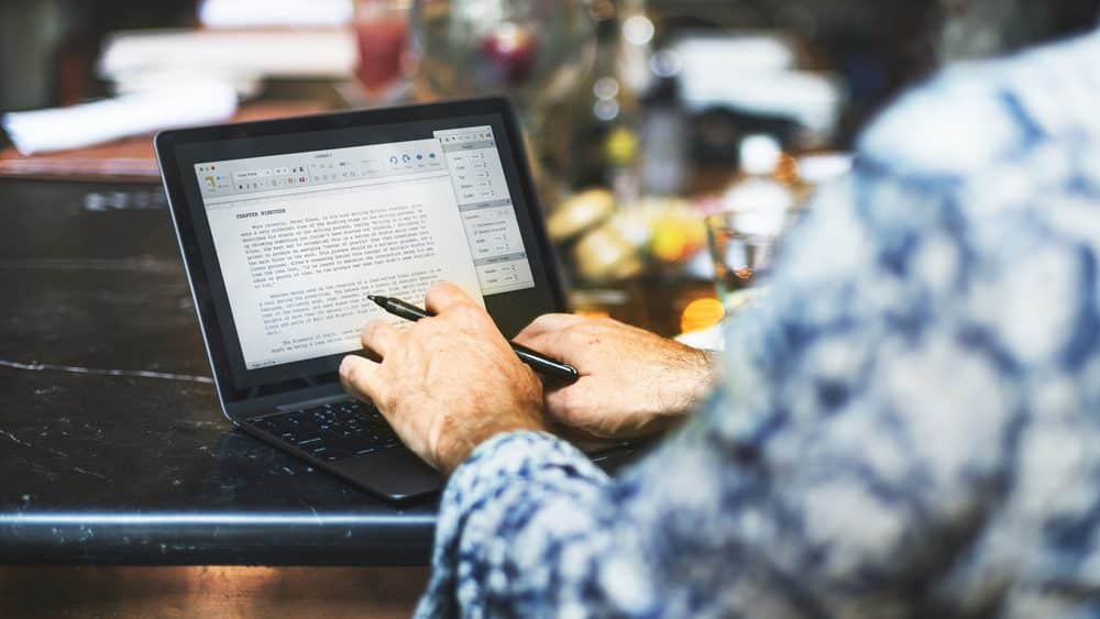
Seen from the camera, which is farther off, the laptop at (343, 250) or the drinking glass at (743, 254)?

drinking glass

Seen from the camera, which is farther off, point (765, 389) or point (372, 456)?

point (372, 456)

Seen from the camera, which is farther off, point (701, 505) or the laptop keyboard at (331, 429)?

laptop keyboard at (331, 429)

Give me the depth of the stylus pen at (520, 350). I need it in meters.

1.27

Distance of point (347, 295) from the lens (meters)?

1.34

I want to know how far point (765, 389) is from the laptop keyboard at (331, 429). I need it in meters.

0.44

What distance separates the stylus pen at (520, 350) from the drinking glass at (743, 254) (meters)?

0.36

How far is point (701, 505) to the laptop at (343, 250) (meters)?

0.50

